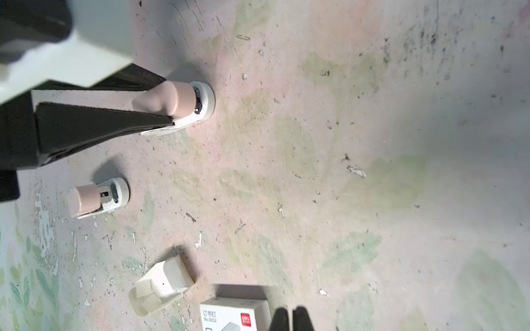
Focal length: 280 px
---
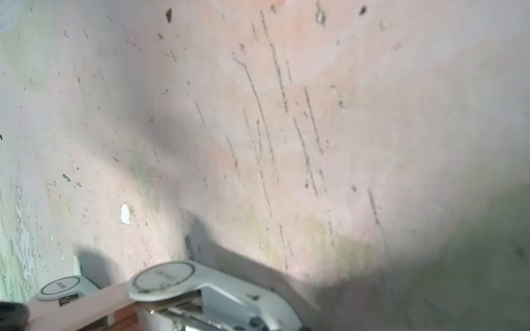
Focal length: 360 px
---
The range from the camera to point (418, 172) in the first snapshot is 139 millimetres.
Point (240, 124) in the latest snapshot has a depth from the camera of 108 millimetres.
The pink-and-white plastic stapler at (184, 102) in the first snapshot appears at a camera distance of 195 millimetres.
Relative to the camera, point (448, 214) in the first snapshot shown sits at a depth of 134 millimetres.
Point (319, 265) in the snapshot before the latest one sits 177 millimetres from the camera.
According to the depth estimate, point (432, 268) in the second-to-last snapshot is 140 millimetres from the camera.
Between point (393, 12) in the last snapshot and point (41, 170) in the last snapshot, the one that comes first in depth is point (393, 12) in the last snapshot.
